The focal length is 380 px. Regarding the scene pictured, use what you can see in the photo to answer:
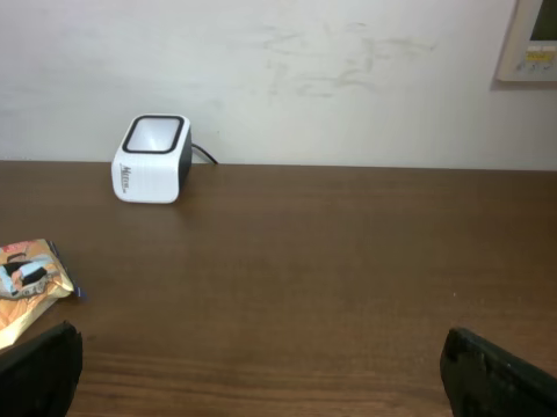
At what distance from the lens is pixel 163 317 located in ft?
1.070

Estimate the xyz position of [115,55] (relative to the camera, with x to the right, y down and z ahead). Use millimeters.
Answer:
(-245, -231, 549)

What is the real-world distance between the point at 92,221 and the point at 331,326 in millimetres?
321

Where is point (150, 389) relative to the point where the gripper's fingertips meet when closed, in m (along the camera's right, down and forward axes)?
(-0.087, 0.096, 0.171)

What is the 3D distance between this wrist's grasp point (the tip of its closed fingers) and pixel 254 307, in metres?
0.254

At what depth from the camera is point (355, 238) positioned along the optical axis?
449 millimetres

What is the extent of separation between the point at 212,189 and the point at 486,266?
358mm

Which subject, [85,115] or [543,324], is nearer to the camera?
[543,324]

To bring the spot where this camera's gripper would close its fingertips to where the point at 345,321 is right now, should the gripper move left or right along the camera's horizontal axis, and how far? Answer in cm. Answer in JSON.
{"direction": "right", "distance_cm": 6.3}

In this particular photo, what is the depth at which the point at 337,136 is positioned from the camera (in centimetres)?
62.1

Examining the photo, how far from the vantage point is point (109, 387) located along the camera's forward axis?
0.869 feet

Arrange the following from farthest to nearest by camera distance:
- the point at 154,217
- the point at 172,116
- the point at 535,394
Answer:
the point at 172,116 > the point at 154,217 > the point at 535,394

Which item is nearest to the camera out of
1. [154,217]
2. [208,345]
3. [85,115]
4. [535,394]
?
[535,394]

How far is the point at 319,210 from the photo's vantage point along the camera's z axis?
0.502 metres

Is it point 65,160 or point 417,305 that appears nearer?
point 417,305

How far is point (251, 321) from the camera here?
32.6 cm

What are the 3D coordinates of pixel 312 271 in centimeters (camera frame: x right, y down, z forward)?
(3.5, 6.5, 39.1)

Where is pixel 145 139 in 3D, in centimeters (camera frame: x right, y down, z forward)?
(-18.4, -9.5, 51.1)

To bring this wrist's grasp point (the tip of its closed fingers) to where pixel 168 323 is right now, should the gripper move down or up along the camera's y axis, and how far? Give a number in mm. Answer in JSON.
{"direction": "down", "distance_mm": 65}

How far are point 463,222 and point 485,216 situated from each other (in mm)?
41

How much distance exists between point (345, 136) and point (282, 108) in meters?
0.113

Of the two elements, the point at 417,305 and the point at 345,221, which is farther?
the point at 345,221

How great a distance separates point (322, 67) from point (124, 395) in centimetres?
49.4

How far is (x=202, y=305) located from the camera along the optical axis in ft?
1.124

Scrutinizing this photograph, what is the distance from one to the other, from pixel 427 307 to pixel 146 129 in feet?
1.381

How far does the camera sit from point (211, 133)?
2.012 feet

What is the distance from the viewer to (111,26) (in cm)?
53.0
